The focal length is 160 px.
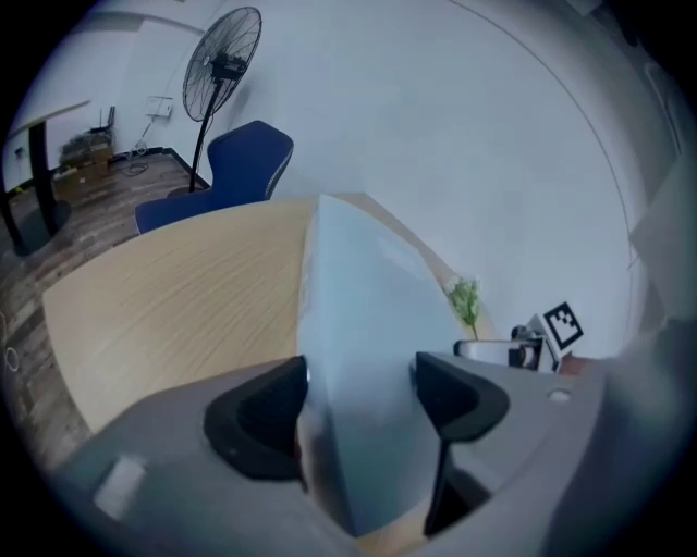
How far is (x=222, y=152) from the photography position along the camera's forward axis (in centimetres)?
46.8

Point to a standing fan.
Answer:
(223, 65)

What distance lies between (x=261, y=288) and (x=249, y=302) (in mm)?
20

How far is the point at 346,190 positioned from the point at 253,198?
49.1 cm

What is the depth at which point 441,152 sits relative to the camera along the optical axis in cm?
61.1

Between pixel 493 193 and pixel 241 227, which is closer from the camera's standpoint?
pixel 241 227

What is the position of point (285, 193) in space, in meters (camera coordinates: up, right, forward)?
(0.519, -0.427, 0.918)

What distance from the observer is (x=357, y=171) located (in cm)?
76.2

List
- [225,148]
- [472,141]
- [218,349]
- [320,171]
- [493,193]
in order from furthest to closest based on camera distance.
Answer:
[320,171]
[493,193]
[472,141]
[225,148]
[218,349]

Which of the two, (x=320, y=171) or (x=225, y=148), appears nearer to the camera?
(x=225, y=148)

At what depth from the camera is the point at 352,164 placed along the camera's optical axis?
753 millimetres

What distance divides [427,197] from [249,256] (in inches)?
32.50

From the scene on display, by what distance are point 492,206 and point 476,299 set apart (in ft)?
1.852

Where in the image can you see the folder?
(358,325)

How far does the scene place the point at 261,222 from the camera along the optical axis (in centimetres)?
20.4

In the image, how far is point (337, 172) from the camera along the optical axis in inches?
31.14

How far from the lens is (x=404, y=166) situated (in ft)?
2.273

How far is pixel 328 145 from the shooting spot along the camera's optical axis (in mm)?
731

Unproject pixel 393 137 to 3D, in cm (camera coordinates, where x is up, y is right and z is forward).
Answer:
(66.6, 18.8, 63.9)
